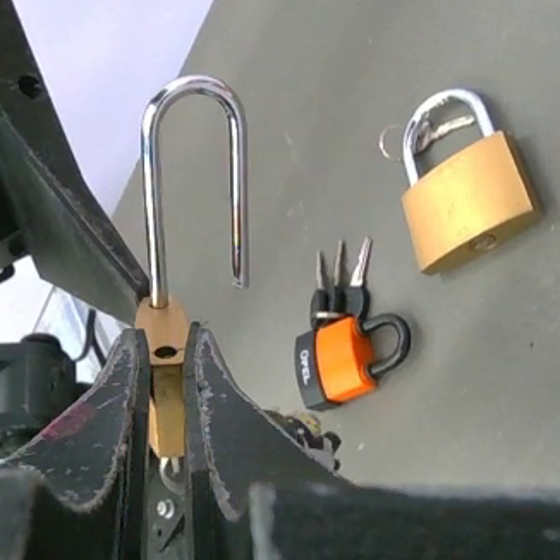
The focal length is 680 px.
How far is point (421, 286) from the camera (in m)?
0.37
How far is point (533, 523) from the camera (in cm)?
3.3
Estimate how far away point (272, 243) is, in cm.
49.1
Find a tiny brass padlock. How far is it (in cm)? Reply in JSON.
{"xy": [474, 201], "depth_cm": 33.3}
